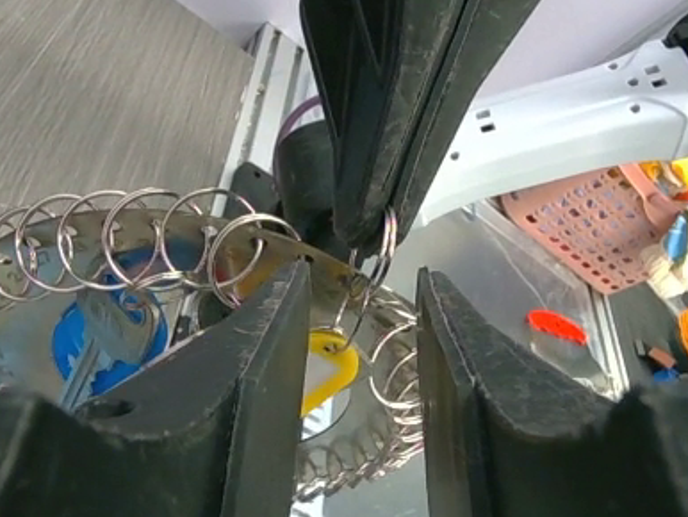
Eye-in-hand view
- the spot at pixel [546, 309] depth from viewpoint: 32.0 inches
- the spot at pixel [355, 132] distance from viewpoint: 6.6 inches
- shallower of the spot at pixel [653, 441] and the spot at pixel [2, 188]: the spot at pixel [653, 441]
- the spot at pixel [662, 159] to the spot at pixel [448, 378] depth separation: 12.5 inches
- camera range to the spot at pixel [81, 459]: 1.7 inches
